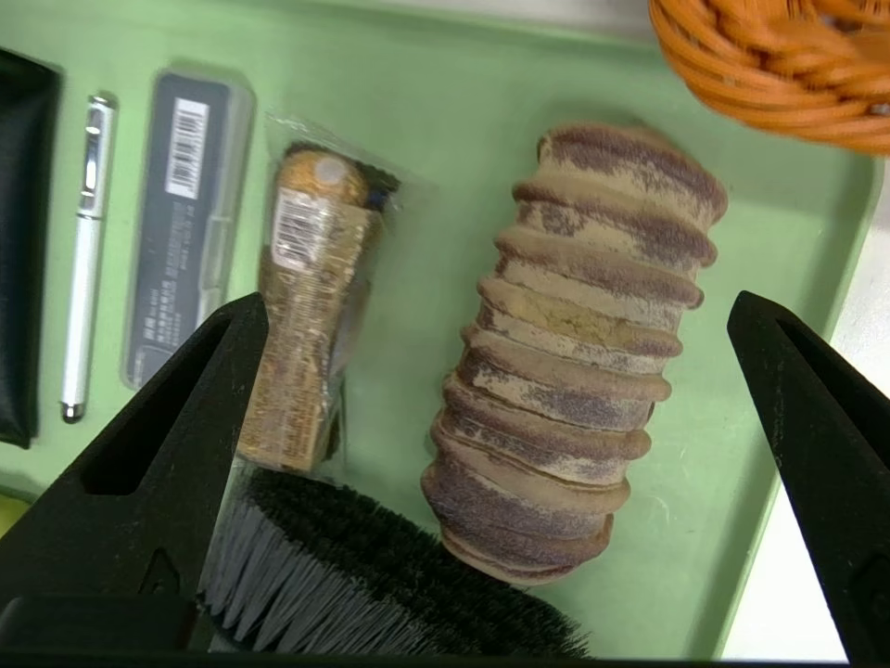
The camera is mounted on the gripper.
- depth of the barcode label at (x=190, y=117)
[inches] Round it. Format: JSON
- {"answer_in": 9}
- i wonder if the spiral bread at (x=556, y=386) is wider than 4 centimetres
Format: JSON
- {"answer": true}
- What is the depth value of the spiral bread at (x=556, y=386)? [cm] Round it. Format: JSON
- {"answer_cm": 18}
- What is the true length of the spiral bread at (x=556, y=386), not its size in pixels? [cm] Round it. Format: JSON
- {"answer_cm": 15}
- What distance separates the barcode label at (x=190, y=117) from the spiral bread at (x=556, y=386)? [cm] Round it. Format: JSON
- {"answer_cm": 16}
